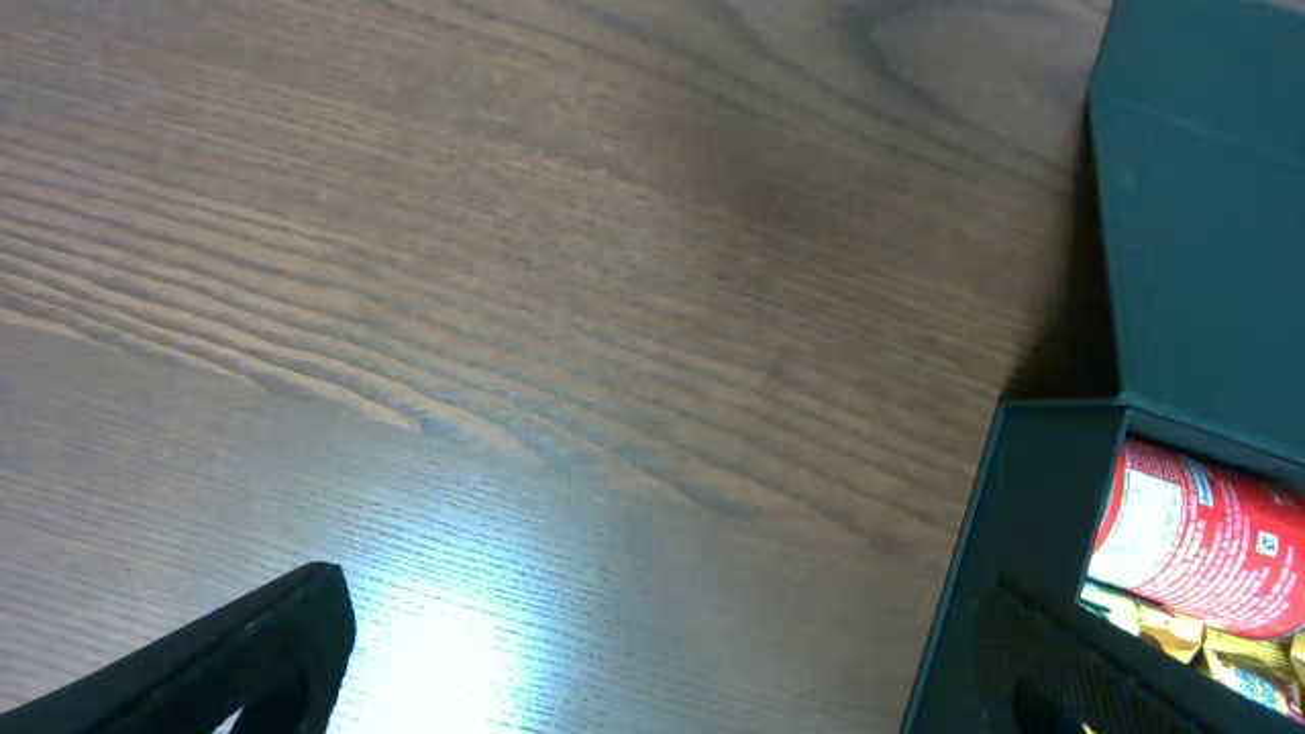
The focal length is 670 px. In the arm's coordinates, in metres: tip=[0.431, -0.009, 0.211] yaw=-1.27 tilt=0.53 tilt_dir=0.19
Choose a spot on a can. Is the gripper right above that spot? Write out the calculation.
Can: pixel (1197, 543)
Going straight down, the gripper lands at: (624, 473)
Gap right in the image ≈ 0.224 m
Gap up in the image ≈ -0.021 m
Image right, in the arm's axes = (cos(yaw), sin(yaw)) = (cos(-1.27), sin(-1.27)) = (0.296, -0.955)
Image up, in the arm's axes = (-sin(yaw), cos(yaw)) = (0.955, 0.296)
Move = gap right × image right + gap up × image up = 0.224 × (0.296, -0.955) + (-0.021) × (0.955, 0.296) = (0.046, -0.220) m
Goal = tip + move = (0.431, -0.009) + (0.046, -0.220) = (0.477, -0.229) m
Distance to move = √(0.046² + (-0.220)²) = 0.225 m
Lined up (within 0.02 m)? 0.225 ≥ 0.02, so no
